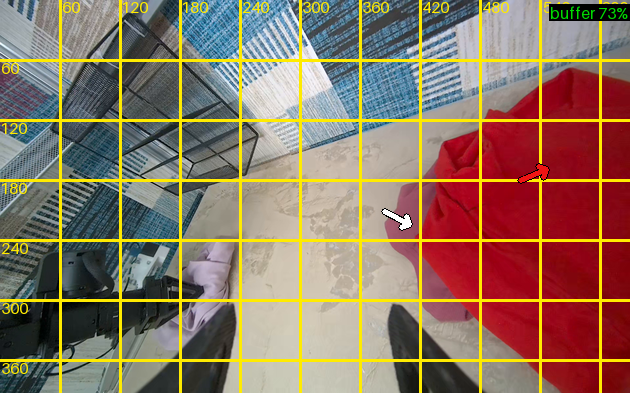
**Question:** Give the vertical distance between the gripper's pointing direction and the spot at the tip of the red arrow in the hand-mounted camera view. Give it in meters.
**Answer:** 0.013 metres up

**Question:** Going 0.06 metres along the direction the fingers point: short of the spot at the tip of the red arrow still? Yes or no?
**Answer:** yes

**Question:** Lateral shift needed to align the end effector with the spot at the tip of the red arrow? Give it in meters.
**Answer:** 0.221 metres right

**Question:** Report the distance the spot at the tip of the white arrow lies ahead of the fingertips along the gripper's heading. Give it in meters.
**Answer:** approximately 0.169 metres

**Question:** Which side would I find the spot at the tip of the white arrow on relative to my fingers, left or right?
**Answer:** right

